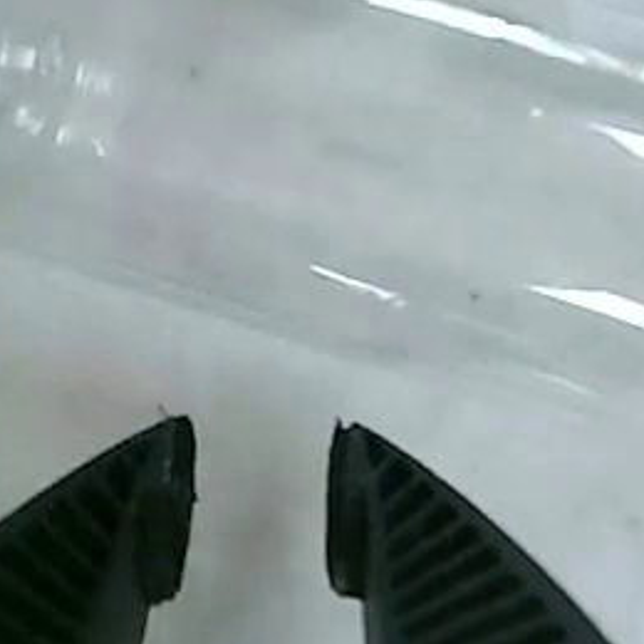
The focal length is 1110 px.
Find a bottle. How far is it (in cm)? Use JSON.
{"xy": [295, 130], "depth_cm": 17.7}
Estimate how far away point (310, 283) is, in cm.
17.8
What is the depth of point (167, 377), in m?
0.18
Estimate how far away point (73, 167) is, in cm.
17.7
